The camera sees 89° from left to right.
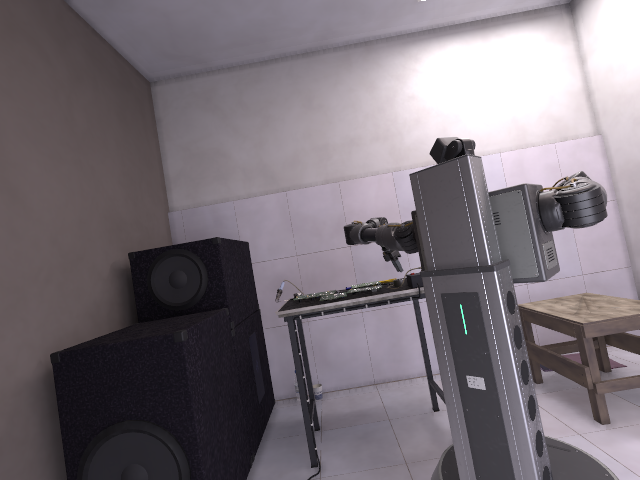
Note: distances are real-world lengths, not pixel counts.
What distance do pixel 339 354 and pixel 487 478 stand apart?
5.220 feet

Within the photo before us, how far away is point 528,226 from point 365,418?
1.57 meters

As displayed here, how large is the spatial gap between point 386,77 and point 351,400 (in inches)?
94.43

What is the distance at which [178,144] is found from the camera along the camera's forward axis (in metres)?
2.57

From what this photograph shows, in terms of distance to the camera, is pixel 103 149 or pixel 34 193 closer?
pixel 34 193

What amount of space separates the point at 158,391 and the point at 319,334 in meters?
1.40

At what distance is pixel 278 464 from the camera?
65.18 inches

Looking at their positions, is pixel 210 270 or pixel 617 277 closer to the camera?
pixel 210 270

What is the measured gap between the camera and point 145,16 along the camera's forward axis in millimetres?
1961

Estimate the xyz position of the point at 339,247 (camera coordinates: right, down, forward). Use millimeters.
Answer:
(147, 57, 2463)

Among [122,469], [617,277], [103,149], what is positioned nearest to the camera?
[122,469]

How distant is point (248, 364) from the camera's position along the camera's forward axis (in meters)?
1.89

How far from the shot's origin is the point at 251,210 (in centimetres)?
249.7

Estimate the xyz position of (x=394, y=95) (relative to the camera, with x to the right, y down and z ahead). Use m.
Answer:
(0.578, -1.121, 2.534)

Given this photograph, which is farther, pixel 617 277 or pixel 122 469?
pixel 617 277

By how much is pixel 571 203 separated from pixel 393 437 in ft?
4.76

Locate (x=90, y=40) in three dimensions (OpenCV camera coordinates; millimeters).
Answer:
(-1358, -1181, 1932)

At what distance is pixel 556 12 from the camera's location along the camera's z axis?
252.2 centimetres

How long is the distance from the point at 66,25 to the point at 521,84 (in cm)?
300.1

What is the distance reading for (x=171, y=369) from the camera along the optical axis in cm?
118.1

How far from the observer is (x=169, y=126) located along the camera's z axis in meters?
2.58

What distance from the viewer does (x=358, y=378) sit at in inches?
95.07

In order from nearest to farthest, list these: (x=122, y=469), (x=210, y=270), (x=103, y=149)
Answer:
1. (x=122, y=469)
2. (x=210, y=270)
3. (x=103, y=149)
